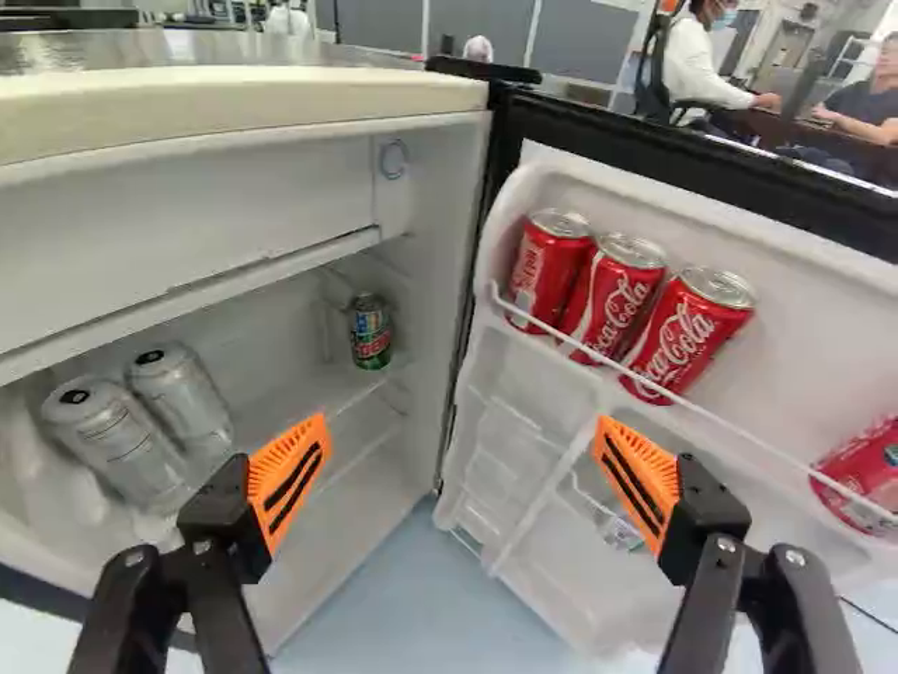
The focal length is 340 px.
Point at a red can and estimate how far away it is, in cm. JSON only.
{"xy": [615, 287], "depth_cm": 24.8}
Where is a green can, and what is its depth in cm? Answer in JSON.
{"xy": [369, 319], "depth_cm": 48.9}
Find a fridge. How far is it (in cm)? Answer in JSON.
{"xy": [206, 207], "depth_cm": 24.7}
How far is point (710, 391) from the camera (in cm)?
28.6
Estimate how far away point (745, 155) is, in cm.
21.3
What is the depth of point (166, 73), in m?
0.147
